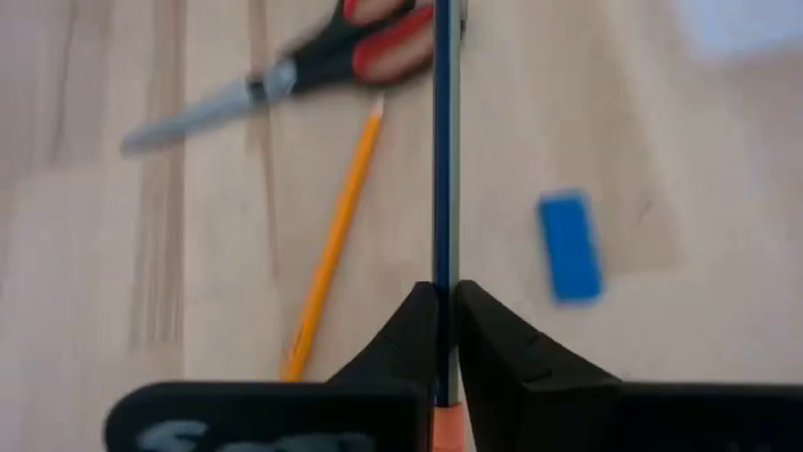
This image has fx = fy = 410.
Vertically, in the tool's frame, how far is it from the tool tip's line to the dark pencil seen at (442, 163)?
3.6 cm up
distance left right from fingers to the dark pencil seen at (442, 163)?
0.1 cm to the left
